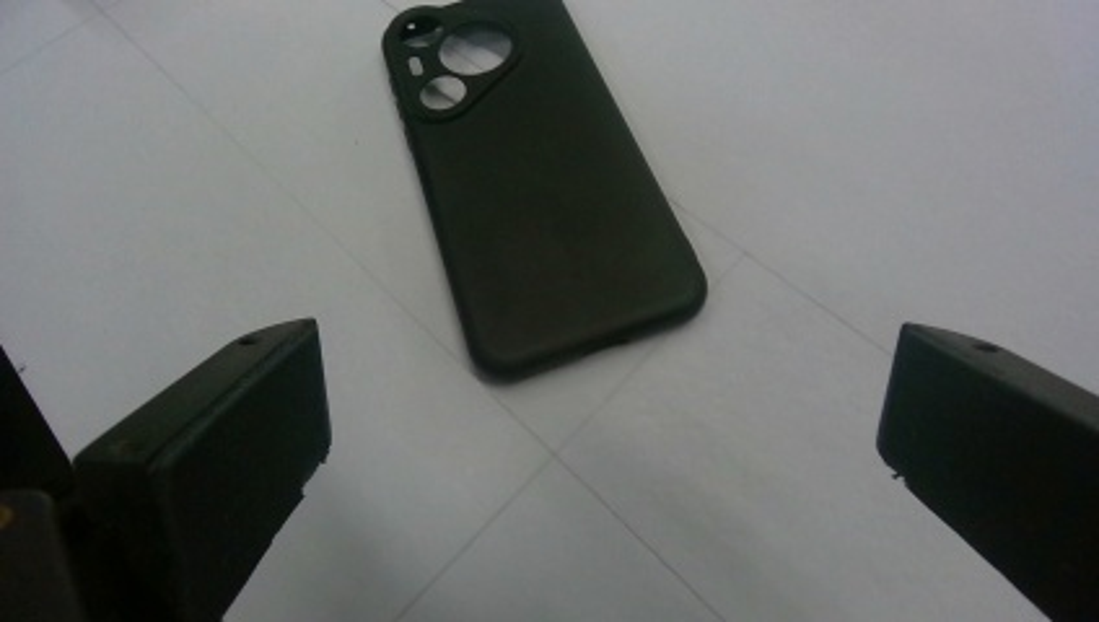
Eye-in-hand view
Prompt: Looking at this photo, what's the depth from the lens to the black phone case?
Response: 7.4 inches

